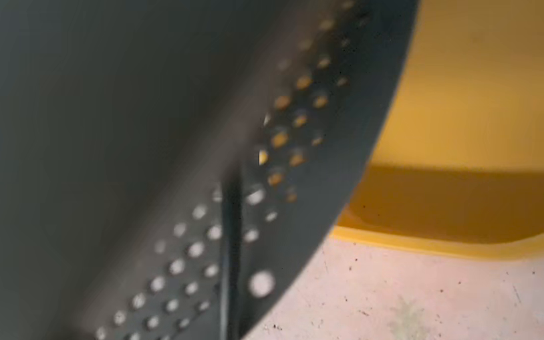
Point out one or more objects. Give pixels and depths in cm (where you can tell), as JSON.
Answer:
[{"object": "yellow bin", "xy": [542, 26], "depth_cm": 26.0}, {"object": "cable", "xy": [225, 318]}]

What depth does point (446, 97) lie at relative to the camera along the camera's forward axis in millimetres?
276

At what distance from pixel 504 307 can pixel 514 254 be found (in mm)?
68

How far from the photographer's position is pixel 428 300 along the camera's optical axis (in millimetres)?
246

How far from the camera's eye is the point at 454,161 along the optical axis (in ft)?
0.856

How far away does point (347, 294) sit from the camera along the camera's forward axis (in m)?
0.272

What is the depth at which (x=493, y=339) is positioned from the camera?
0.735 ft

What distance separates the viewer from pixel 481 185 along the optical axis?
249 millimetres

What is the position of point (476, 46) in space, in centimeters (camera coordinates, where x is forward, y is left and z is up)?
(27.6, -11.1, 6.1)

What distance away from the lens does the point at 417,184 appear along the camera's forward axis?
26.8cm

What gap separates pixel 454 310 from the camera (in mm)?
238

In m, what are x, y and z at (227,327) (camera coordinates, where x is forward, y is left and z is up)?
(0.083, 0.009, -0.029)
